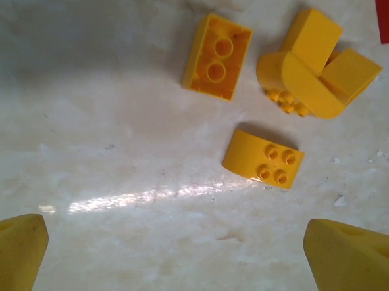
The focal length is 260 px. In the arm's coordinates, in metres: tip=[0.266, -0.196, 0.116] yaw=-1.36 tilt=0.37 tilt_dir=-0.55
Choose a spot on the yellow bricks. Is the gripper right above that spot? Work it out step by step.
Yellow bricks: at (264, 160)
Going straight down, the gripper lands at: (140, 156)
Gap right in the image ≈ 0.089 m
Gap up in the image ≈ -0.004 m
Image right, in the arm's axes = (cos(yaw), sin(yaw)) = (cos(-1.36), sin(-1.36)) = (0.209, -0.978)
Image up, in the arm's axes = (-sin(yaw), cos(yaw)) = (0.978, 0.209)
Move = gap right × image right + gap up × image up = 0.089 × (0.209, -0.978) + (-0.004) × (0.978, 0.209) = (0.015, -0.088) m
Target = tip + move = (0.266, -0.196) + (0.015, -0.088) = (0.281, -0.284) m
Length of the move = √(0.015² + (-0.088)²) = 0.089 m
Lined up (within 0.02 m)? 0.089 ≥ 0.02, so no
